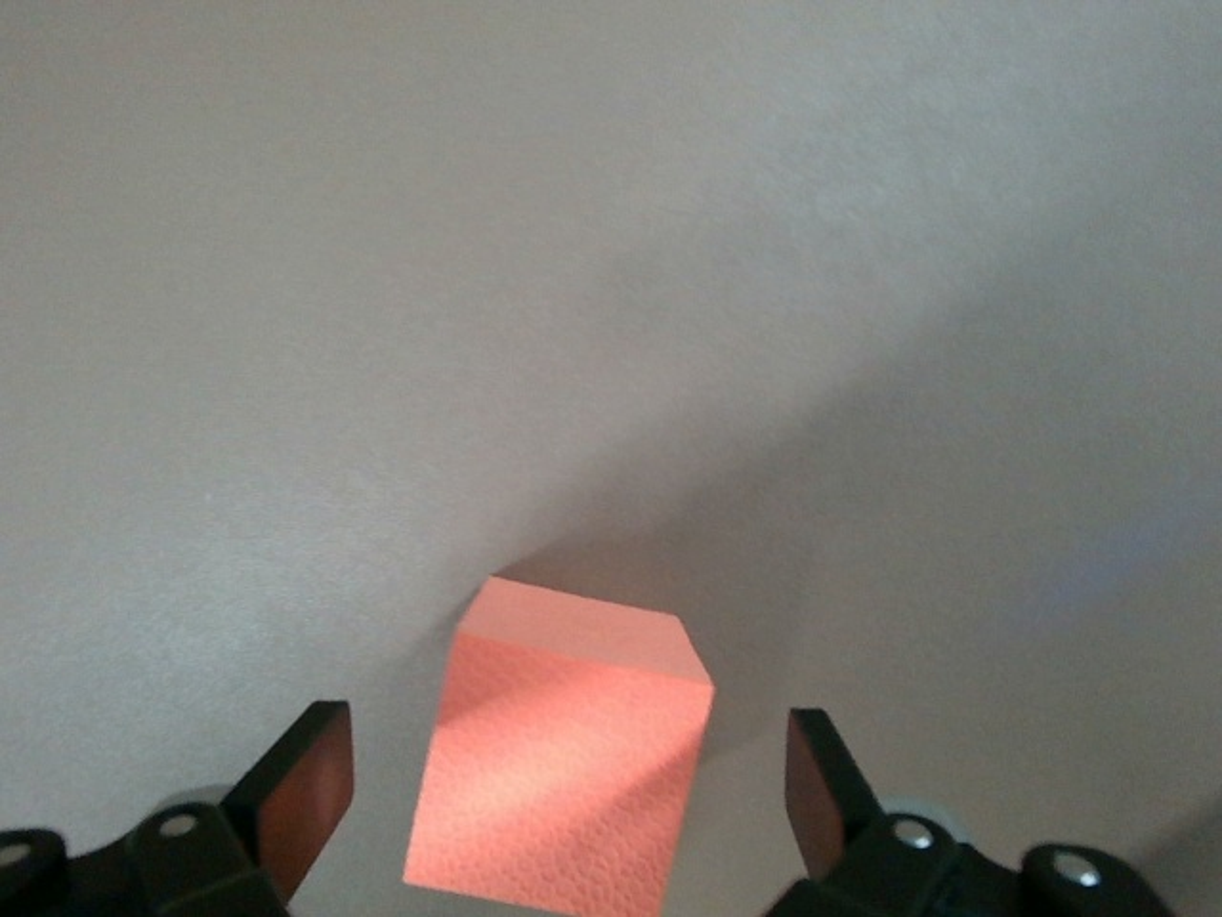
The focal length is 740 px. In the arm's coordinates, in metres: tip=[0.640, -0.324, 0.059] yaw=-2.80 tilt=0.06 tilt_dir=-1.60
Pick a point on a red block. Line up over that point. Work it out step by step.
Red block: at (571, 707)
Where the gripper would land: (570, 742)
Offset right in the picture ≈ 0.001 m
Offset up in the picture ≈ 0.008 m
Picture right, in the arm's axes = (cos(yaw), sin(yaw)) = (cos(-2.80), sin(-2.80)) = (-0.942, -0.335)
Picture up, in the arm's axes = (-sin(yaw), cos(yaw)) = (0.335, -0.942)
Move = offset right × picture right + offset up × picture up = 0.001 × (-0.942, -0.335) + 0.008 × (0.335, -0.942) = (0.002, -0.008) m
Target = tip + move = (0.640, -0.324) + (0.002, -0.008) = (0.642, -0.332) m
Length of the move = √(0.002² + (-0.008)²) = 0.008 m
Already lined up (within 0.02 m)? 0.008 < 0.02, so yes
